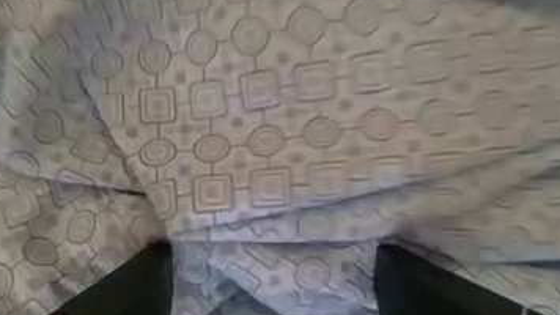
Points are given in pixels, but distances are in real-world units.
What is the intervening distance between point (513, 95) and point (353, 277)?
0.05 meters

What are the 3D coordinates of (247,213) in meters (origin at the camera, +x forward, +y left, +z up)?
(0.104, 0.007, -0.011)

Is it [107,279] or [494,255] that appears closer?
[107,279]

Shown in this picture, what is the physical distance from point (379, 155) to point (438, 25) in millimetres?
30

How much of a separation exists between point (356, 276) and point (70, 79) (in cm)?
7.5

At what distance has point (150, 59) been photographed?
0.11 meters

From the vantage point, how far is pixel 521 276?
0.11 meters

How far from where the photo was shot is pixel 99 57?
0.11m

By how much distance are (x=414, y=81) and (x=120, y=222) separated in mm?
69

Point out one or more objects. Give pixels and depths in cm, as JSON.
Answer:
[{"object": "shirt", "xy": [244, 112], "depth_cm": 10.8}]

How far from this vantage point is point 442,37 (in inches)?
4.44

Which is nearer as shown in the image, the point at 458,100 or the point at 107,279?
the point at 107,279

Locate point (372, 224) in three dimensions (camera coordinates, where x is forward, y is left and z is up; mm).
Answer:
(108, -19, -14)

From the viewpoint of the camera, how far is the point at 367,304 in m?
0.11

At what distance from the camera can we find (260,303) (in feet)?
0.36

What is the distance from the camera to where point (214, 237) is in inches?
4.10

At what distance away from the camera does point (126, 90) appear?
10.9 cm
